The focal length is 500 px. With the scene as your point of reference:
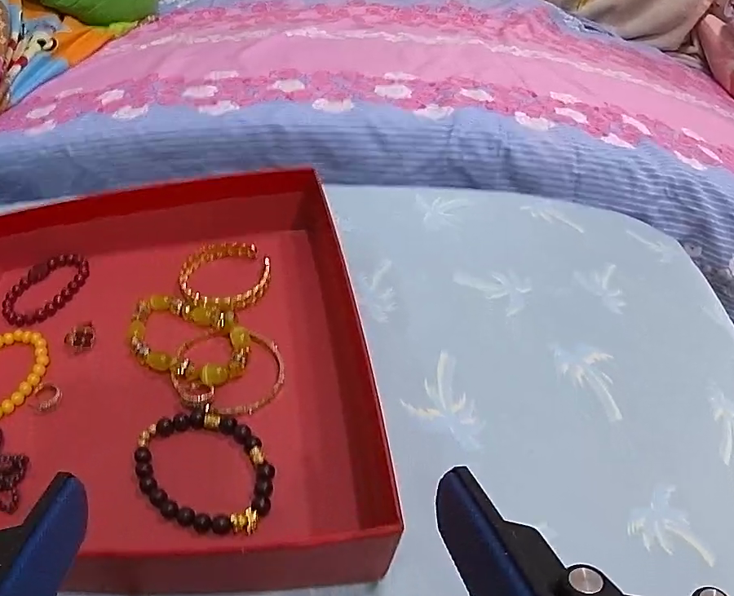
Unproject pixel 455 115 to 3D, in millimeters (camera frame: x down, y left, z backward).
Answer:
(-162, -84, -428)

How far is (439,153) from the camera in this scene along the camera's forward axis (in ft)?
1.368

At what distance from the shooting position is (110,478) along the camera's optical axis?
19.4 centimetres

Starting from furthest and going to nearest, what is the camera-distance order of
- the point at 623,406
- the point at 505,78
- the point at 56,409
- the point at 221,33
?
the point at 221,33 > the point at 505,78 > the point at 623,406 > the point at 56,409

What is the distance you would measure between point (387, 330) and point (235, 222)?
129mm

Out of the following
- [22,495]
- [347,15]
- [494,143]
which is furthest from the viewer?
[347,15]

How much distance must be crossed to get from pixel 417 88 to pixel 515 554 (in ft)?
1.606

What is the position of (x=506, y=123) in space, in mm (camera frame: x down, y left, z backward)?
(-159, -133, -434)

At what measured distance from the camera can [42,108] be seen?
18.44 inches

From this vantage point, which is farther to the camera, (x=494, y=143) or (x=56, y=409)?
(x=494, y=143)

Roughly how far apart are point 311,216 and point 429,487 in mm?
192

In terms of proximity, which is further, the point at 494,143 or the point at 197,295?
the point at 494,143

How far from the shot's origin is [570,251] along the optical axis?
1.122 feet

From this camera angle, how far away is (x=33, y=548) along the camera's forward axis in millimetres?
66

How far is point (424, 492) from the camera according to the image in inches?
7.99

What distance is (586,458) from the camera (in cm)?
21.8

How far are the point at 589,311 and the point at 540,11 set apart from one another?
861mm

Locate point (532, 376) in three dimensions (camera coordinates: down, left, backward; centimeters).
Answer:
(3.9, -8.8, -25.4)

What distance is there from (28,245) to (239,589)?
0.907ft

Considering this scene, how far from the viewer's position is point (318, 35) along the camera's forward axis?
0.657 meters

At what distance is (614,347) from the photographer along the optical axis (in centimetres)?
27.4

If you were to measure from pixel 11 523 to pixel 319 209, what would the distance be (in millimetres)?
237

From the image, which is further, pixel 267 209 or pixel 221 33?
pixel 221 33
